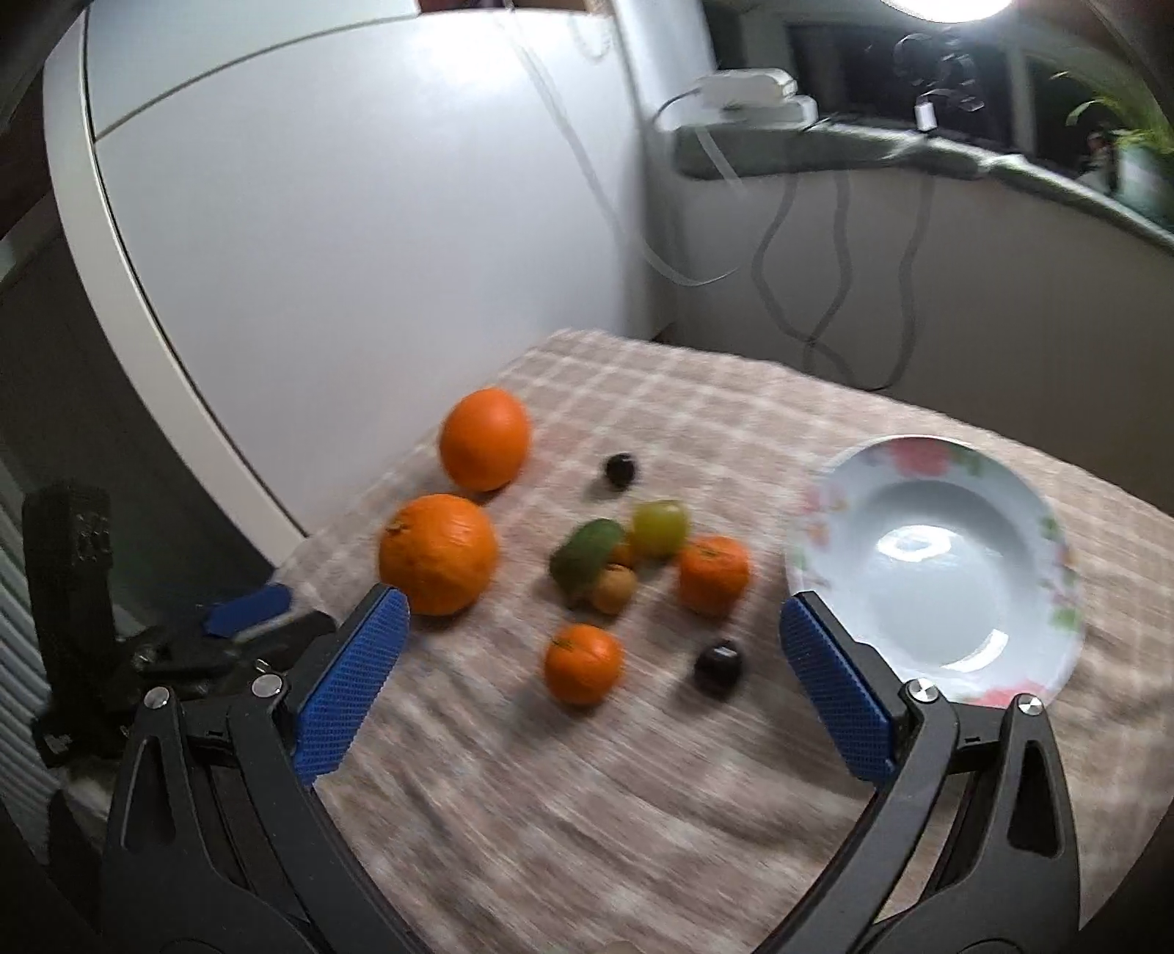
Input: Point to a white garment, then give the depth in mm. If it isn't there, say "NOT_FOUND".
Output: NOT_FOUND
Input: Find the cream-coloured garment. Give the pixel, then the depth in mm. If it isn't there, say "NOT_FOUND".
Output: NOT_FOUND
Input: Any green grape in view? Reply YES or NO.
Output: YES
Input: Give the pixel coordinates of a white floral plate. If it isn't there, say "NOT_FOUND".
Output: (x=932, y=573)
